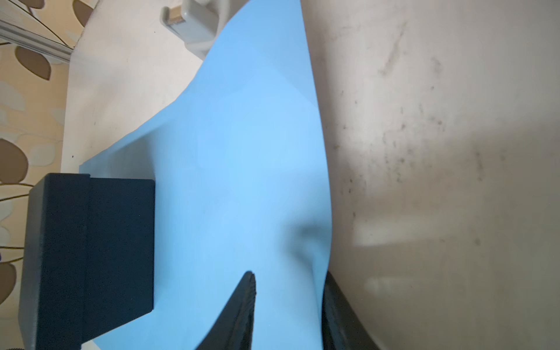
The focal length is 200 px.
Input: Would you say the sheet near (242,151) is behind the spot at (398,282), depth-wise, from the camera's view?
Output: Yep
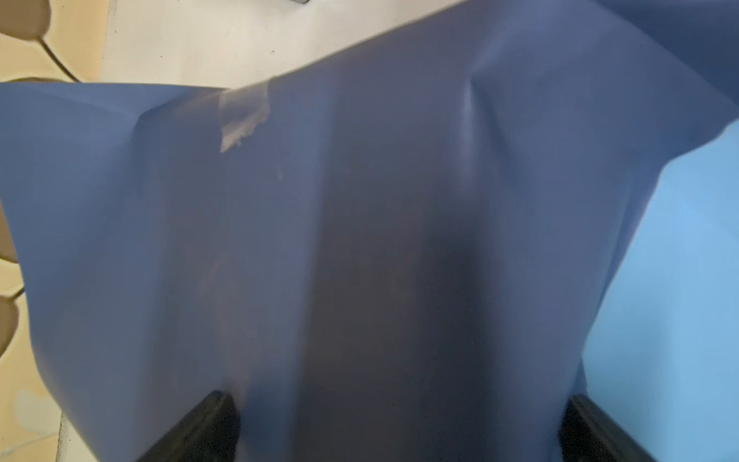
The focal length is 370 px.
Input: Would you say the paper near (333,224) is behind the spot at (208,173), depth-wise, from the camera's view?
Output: Nope
